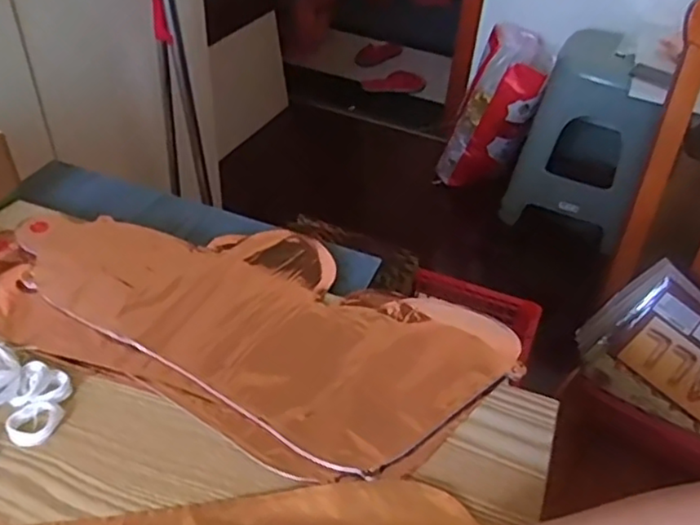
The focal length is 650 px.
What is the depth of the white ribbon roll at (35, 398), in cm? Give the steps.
Edge pixels: (51, 367), (21, 447)
Real size ≈ 6.2 cm
Size in pixels = √((51 - 21)² + (447 - 367)²) = 85 px
Depth = focal length × real size / size in pixels = 650 × 6.2 / 85 = 47.4 cm
